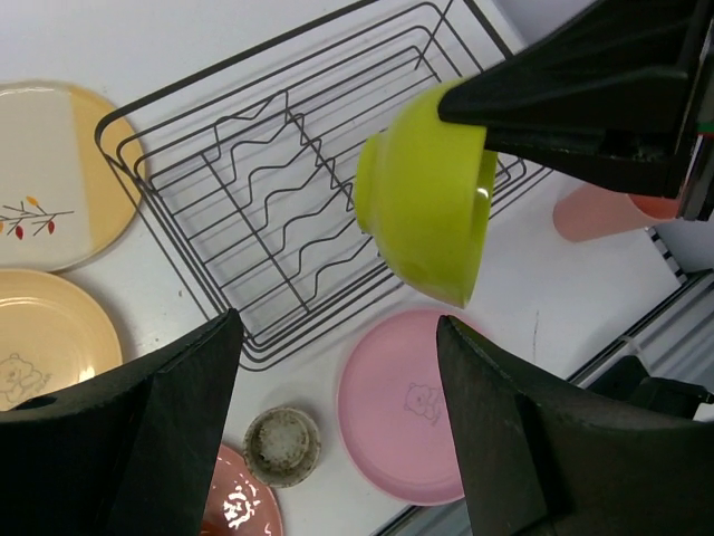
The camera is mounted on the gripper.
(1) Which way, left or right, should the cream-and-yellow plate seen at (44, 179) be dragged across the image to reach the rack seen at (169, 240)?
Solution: right
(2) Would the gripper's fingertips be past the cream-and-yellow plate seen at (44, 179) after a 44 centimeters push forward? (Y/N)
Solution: Y
